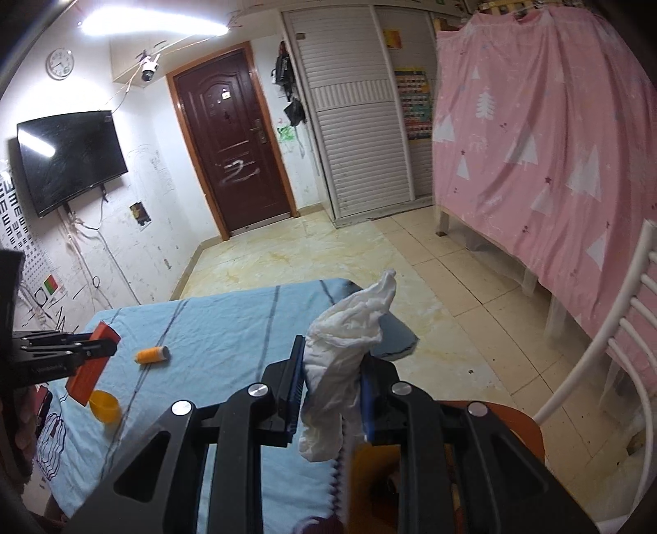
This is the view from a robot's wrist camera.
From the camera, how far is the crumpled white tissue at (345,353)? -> approximately 9.5 cm
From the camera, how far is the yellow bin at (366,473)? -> approximately 25.9 cm
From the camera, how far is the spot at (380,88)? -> approximately 156.1 cm
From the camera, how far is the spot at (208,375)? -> approximately 21.9 cm
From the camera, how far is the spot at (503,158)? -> approximately 91.6 cm
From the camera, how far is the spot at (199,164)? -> approximately 213.7 cm
